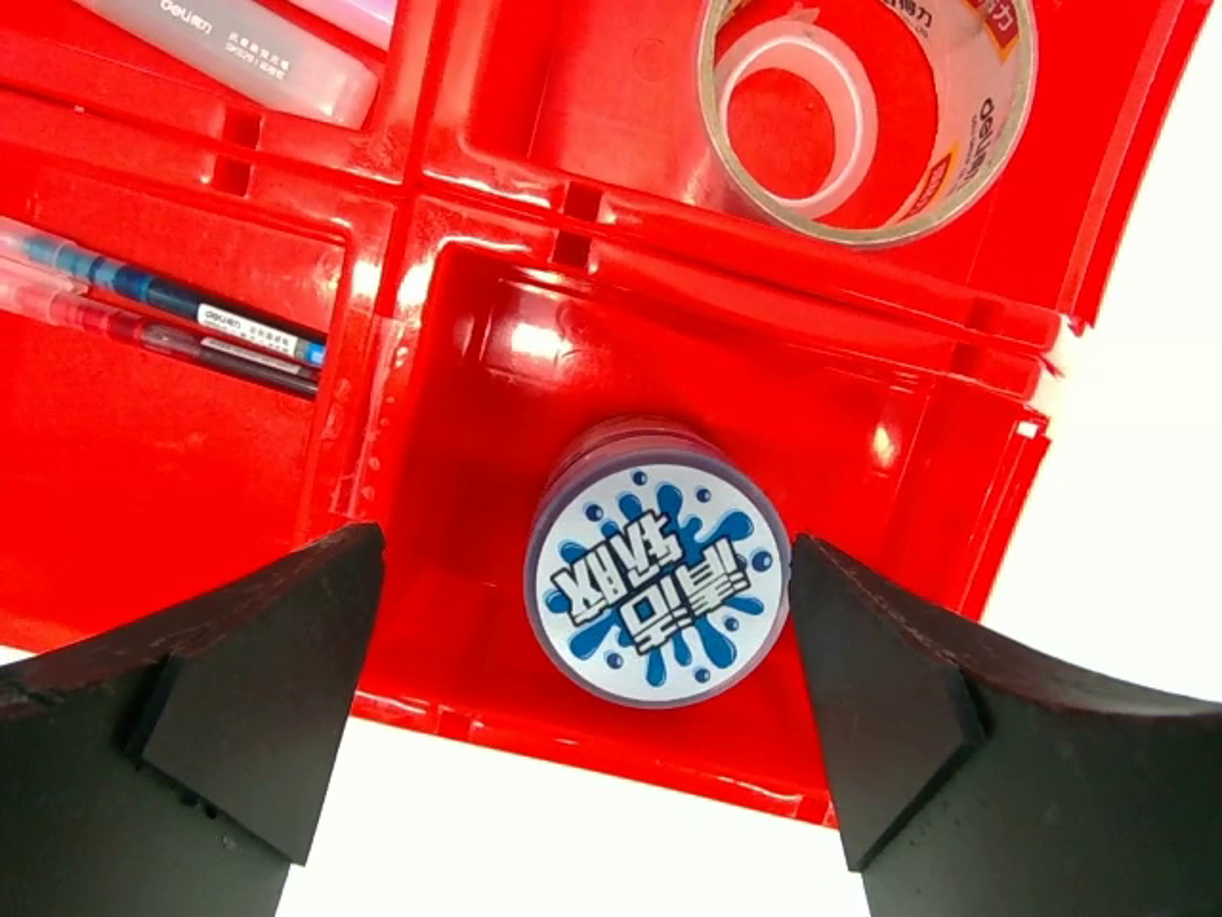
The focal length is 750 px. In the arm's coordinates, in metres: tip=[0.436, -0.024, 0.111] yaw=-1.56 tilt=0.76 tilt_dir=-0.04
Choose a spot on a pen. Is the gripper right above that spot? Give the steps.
Pen: pixel (23, 243)
Spot straight below the gripper: (580, 525)
Error right in the image ≈ -0.161 m
Error up in the image ≈ 0.072 m
Image right, in the arm's axes = (cos(yaw), sin(yaw)) = (cos(-1.56), sin(-1.56)) = (0.011, -1.000)
Image up, in the arm's axes = (-sin(yaw), cos(yaw)) = (1.000, 0.011)
Move = error right × image right + error up × image up = -0.161 × (0.011, -1.000) + 0.072 × (1.000, 0.011) = (0.070, 0.162) m
New position = tip + move = (0.436, -0.024) + (0.070, 0.162) = (0.506, 0.138) m
Distance to move = √(0.070² + 0.162²) = 0.176 m
Lined up (within 0.02 m)? 0.176 ≥ 0.02, so no
